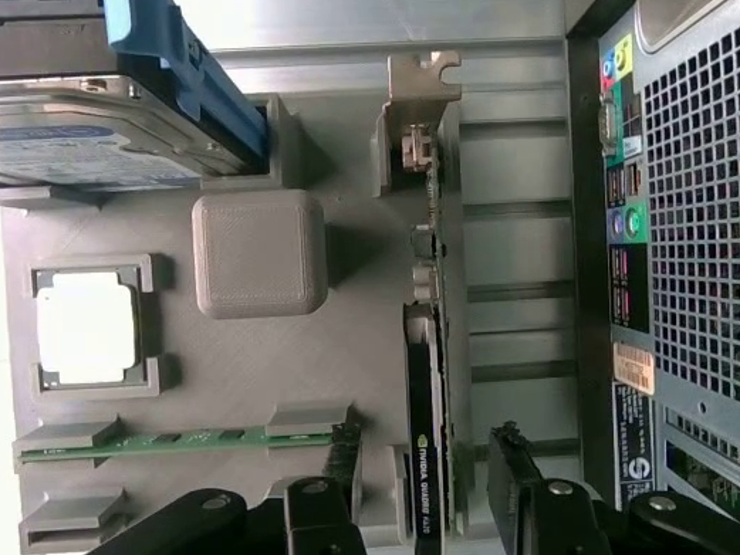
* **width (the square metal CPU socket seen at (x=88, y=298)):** 4.5 cm.
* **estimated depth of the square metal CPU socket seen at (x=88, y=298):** 24.7 cm.
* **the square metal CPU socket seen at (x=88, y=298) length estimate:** 6.5 cm.
